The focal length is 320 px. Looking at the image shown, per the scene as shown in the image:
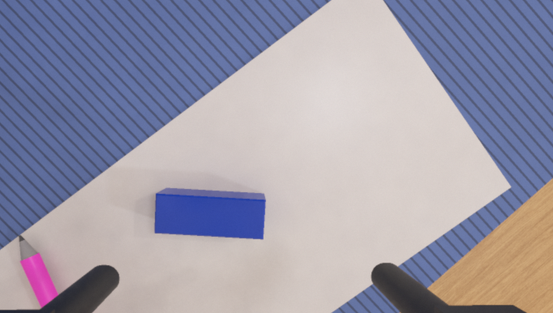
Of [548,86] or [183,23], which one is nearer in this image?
[183,23]

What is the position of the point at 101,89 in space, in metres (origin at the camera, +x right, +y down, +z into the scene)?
(-0.145, -0.055, 0.257)

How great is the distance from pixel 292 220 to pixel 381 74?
0.140 m

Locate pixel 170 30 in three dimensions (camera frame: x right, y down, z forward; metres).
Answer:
(-0.087, -0.103, 0.260)

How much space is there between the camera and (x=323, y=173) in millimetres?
273

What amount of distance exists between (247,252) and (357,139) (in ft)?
0.433

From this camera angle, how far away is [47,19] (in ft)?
0.825

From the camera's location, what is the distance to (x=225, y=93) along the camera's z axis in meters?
0.263

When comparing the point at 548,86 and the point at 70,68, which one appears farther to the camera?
the point at 548,86

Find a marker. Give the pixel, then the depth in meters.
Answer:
[46,293], 0.246 meters

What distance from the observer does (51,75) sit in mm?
254

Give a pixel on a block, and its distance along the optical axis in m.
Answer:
[210,213], 0.234 m

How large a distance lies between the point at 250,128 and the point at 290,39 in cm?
7.9

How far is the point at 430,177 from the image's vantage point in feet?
0.919

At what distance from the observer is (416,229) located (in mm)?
281

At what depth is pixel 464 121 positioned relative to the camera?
0.280 metres

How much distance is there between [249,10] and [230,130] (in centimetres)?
9.8

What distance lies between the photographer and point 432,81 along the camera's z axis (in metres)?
0.277
